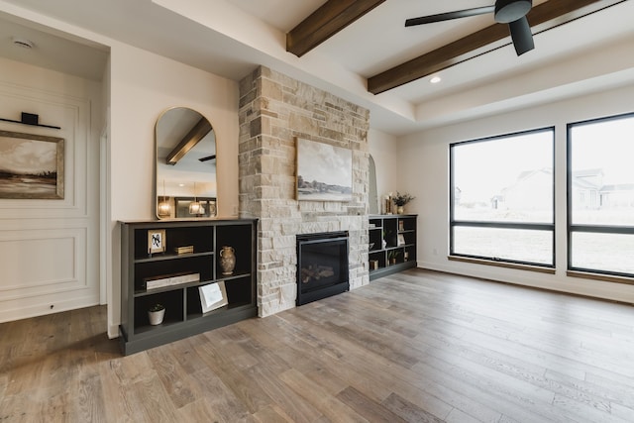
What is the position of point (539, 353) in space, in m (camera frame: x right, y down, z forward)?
(1.90, 1.21, 2.37)

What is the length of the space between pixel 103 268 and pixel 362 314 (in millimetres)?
3297

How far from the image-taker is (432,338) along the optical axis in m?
2.64

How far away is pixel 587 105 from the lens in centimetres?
393

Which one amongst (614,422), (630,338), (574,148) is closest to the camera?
(614,422)

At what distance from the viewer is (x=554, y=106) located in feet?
13.7

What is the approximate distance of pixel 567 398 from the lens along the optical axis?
1.82 meters

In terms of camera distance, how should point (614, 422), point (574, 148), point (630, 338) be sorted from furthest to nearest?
point (574, 148) > point (630, 338) > point (614, 422)

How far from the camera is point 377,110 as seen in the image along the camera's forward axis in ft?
14.8

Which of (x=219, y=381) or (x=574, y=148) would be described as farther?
(x=574, y=148)

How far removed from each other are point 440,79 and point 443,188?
2101 mm

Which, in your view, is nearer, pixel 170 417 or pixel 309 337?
pixel 170 417

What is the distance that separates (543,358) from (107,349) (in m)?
3.74

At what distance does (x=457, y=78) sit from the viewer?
157 inches

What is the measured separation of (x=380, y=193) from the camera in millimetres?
5668

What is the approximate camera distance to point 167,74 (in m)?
2.97

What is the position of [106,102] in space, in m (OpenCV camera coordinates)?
(-2.19, -1.14, 2.90)

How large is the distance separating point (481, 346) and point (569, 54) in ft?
11.8

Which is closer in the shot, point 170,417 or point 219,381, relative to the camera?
point 170,417

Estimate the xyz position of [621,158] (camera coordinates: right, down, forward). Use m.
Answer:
(4.12, -0.71, 3.76)

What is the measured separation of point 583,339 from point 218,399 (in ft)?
10.7

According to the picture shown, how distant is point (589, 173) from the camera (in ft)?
13.0

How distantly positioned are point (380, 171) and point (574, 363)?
13.4 ft
